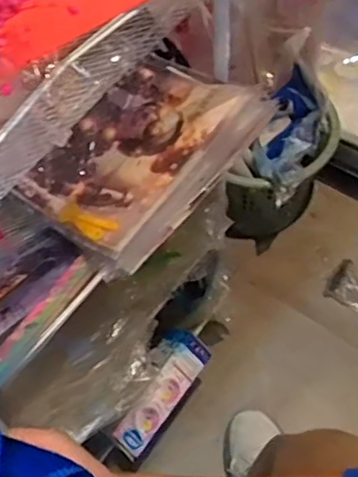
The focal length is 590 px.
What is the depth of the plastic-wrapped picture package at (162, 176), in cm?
64.4
